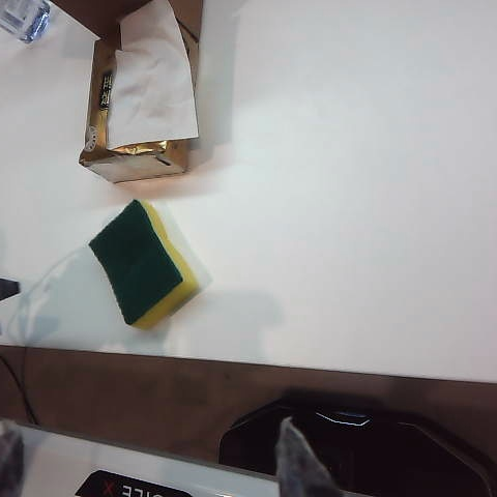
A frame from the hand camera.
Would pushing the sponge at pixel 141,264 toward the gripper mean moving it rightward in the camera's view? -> Yes
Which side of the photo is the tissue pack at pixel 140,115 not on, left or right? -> Right
